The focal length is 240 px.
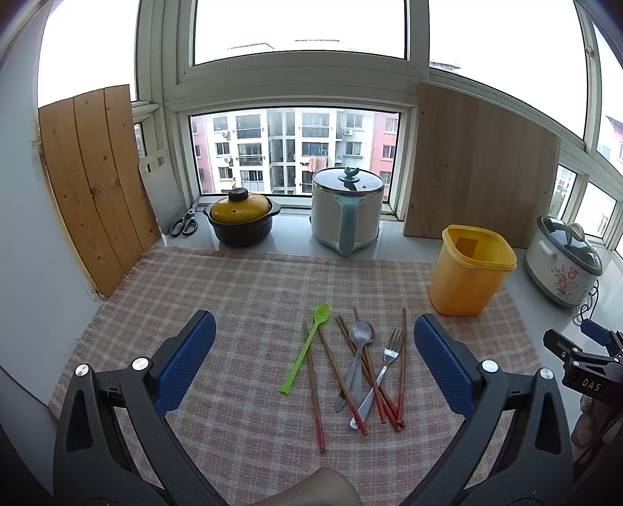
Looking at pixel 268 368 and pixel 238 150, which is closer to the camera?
pixel 268 368

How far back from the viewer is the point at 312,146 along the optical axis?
2.127 ft

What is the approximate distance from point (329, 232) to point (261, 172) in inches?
12.83

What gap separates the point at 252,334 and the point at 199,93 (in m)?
0.612

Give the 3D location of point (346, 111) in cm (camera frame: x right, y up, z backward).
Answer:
(9.1, 36.7, -57.6)

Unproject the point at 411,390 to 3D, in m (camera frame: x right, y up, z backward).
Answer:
(0.143, -0.210, -0.281)

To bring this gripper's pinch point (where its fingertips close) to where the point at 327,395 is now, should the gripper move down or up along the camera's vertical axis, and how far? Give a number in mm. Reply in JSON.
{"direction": "down", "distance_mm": 171}

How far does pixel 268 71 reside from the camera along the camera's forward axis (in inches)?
18.61

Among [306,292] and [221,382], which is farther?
[306,292]

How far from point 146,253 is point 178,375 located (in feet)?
1.943

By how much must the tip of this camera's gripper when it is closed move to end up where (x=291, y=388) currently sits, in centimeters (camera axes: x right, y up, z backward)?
(-2.9, -16.5, -16.3)

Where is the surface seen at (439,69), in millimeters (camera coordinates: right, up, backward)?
(351, 489, -460)

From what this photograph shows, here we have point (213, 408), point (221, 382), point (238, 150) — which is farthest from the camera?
point (238, 150)

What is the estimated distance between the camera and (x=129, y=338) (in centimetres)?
32.3

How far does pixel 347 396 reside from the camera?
277 mm

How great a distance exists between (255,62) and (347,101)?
0.854 ft

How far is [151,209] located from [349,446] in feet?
2.227

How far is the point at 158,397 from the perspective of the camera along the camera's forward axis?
5.6 centimetres

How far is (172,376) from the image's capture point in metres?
0.066

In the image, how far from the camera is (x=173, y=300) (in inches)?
16.21

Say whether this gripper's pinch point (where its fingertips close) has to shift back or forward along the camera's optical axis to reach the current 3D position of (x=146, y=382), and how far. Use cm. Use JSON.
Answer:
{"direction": "back", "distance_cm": 7.4}

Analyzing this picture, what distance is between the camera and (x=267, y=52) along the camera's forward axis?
0.455m

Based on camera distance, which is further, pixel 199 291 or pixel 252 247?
pixel 252 247

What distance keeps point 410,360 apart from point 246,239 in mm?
426

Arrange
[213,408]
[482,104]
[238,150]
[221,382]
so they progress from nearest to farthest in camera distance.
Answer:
[213,408], [221,382], [482,104], [238,150]

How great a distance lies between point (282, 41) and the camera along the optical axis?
1.477ft

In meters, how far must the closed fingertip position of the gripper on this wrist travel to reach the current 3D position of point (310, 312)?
0.289
